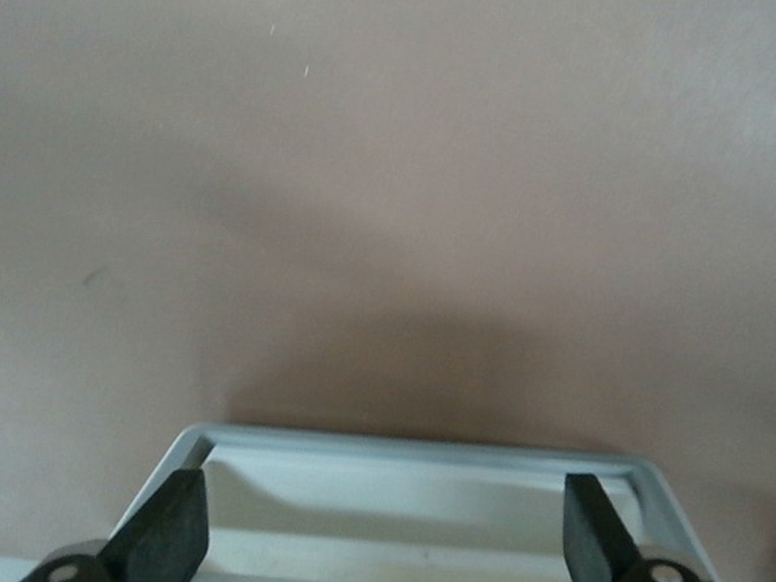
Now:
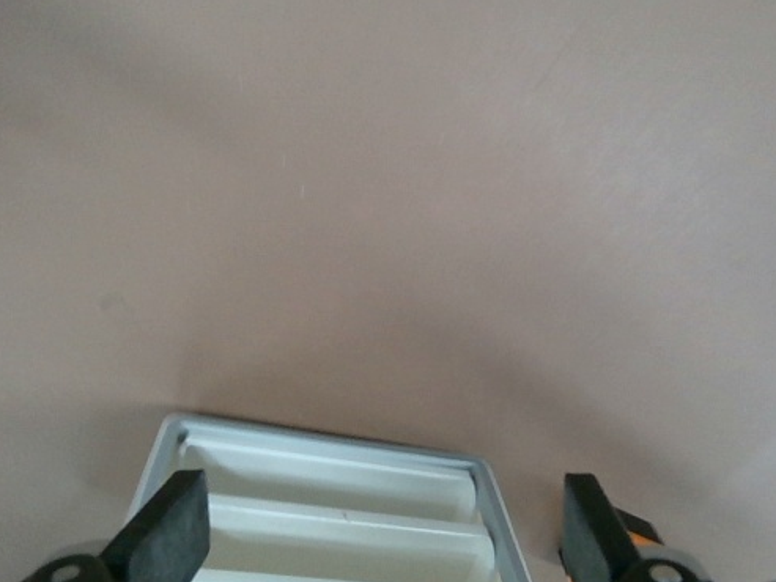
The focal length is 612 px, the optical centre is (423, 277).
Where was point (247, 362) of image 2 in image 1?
[279, 341]
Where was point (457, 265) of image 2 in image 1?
[556, 150]
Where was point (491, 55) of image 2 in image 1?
out of view
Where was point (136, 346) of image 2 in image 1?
[135, 334]
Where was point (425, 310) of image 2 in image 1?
[519, 231]
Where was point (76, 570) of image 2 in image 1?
on the gripper
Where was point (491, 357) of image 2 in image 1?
[635, 296]
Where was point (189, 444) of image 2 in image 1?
[215, 458]
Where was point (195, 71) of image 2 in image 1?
out of view
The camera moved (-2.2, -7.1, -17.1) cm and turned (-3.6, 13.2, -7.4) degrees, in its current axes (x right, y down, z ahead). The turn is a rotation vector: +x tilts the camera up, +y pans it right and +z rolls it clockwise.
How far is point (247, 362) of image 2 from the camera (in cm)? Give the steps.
Same point in image 1: (279, 341)
Lens distortion: small
Without the rotation = (279, 341) rotated by (3.6, -13.2, 7.4) degrees = (115, 276)
Parallax in x = 115 - 247 = -132 px
Pixels from centre = 115 - 423 = -308 px
Depth = (focal length * move right - pixels from centre * move ahead) / parallax = (612 * (-2.2) - (-308) * (-17.1)) / (-132) = (-1346.4 - 5266.8) / (-132) = -6613.2 / (-132) = 50.1 cm
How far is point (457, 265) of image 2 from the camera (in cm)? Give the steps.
Same point in image 1: (556, 150)
Lens distortion: small
Without the rotation = (556, 150) rotated by (3.6, -13.2, 7.4) degrees = (432, 122)
Parallax in y = 122 - 265 = -143 px
Pixels from centre = 122 - 277 = -155 px
Depth = (focal length * move down - pixels from centre * move ahead) / parallax = (612 * (-7.1) - (-155) * (-17.1)) / (-143) = (-4345.2 - 2650.5) / (-143) = -6995.7 / (-143) = 48.9 cm
